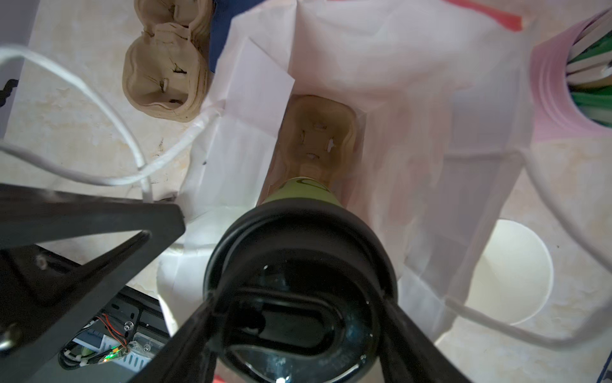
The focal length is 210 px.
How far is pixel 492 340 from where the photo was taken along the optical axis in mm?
356

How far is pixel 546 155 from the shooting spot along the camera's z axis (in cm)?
33.8

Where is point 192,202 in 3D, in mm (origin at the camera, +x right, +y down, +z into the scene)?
(-55, 10, 113)

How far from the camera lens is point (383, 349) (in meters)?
0.084

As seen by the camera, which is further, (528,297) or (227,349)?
(528,297)

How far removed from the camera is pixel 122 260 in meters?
0.097

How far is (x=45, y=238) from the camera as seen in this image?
0.251 feet

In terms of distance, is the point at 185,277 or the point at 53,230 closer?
the point at 53,230

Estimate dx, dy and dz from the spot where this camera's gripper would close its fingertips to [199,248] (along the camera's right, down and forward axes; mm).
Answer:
(-55, -14, 28)

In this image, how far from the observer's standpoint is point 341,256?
0.077 m

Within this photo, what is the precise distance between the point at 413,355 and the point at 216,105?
0.122 m

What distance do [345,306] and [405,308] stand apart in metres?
0.083

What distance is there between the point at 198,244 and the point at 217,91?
7.9cm

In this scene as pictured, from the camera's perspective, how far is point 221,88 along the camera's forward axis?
0.363 ft

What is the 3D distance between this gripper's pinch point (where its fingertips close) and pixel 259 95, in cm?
10.2

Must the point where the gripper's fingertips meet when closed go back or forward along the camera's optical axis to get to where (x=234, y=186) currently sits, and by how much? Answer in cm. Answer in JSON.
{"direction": "forward", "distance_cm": 3.2}

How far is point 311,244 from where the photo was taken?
0.077 metres

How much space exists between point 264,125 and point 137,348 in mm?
490

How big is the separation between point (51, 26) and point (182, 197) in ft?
1.752

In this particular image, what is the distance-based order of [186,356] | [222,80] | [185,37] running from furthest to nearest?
[185,37] → [222,80] → [186,356]

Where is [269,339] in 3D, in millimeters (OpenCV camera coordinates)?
(-11, 57, 82)

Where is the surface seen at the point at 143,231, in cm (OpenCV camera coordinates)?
(-7.6, 2.3, 10.6)

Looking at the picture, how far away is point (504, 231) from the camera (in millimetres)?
203

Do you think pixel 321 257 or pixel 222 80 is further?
pixel 222 80

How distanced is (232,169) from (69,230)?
0.224 feet

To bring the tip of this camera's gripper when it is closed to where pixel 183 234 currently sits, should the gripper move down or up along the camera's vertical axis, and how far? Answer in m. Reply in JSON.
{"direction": "up", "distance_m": 0.024}

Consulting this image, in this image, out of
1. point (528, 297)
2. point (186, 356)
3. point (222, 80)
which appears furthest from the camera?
point (528, 297)
